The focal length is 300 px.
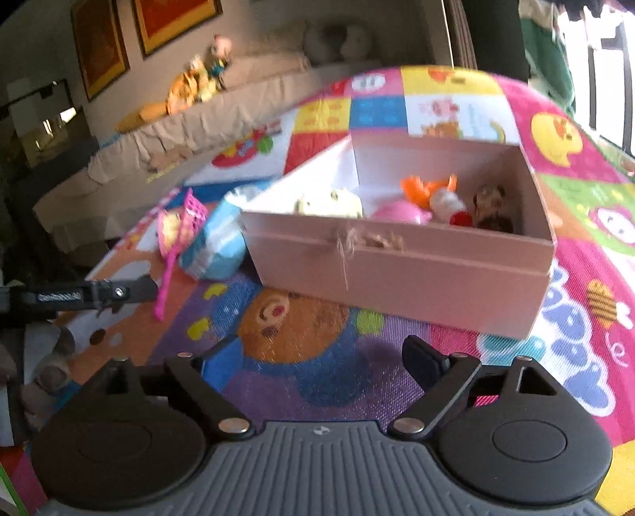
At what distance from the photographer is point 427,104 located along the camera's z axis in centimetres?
44.3

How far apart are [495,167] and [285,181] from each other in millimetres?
217

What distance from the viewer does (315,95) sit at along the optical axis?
0.54 m

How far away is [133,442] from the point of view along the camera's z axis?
42mm

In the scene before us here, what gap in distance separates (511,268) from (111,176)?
94.49 inches

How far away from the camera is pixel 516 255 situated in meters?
0.12

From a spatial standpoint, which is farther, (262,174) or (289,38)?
(289,38)

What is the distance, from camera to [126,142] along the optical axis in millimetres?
1526

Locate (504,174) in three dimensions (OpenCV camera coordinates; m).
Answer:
(0.189, -0.098, 0.253)

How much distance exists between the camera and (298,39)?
3.471 ft

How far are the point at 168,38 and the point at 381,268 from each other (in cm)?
204.7

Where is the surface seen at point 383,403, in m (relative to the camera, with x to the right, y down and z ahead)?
(0.032, 0.070, 0.140)

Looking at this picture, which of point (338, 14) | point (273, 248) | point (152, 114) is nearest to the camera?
point (273, 248)

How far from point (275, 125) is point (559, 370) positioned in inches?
21.72

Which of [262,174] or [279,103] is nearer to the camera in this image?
[262,174]

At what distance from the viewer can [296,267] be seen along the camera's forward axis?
198mm

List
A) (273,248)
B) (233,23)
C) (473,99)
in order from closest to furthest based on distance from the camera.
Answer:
(273,248) → (473,99) → (233,23)

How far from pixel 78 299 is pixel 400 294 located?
214 mm

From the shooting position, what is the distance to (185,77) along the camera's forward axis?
1.36 m

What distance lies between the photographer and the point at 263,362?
0.576ft

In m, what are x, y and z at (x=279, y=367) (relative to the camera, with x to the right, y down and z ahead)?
(-0.026, 0.060, 0.171)

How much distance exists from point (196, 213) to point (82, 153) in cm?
245.5

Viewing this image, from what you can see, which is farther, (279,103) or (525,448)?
(279,103)
